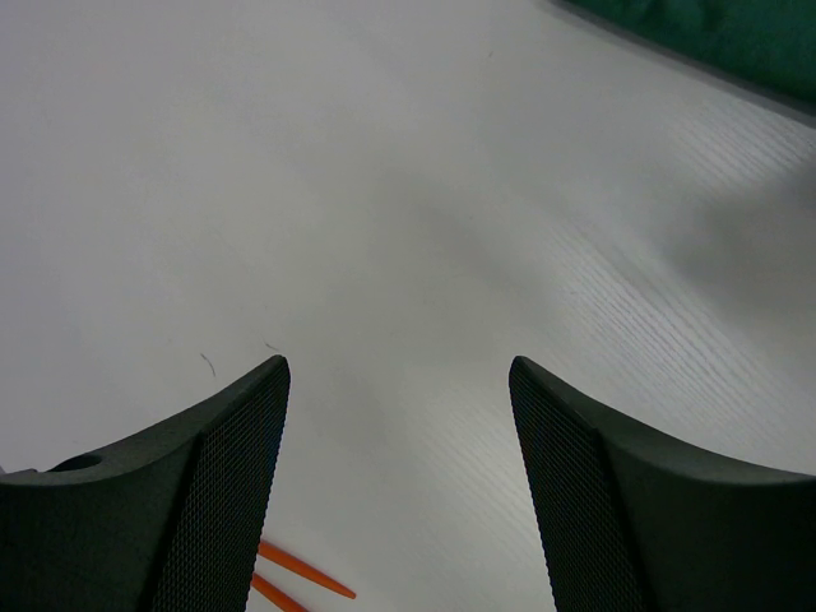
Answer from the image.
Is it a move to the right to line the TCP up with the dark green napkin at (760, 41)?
yes
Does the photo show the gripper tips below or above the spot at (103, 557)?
above
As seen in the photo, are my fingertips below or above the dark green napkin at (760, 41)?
below
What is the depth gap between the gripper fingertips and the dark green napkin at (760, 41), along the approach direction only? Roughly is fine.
around 18 centimetres
